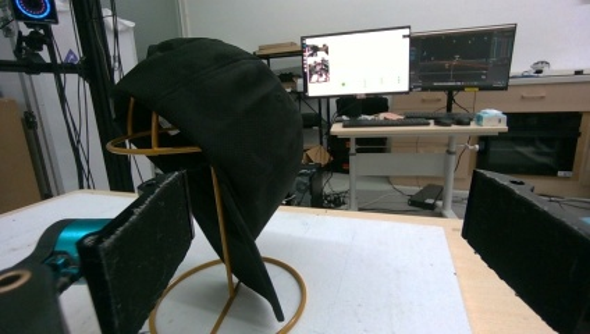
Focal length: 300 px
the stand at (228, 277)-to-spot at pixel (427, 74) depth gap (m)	1.37
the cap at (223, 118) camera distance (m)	0.20
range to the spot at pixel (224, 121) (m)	0.20
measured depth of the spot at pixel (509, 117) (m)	2.17
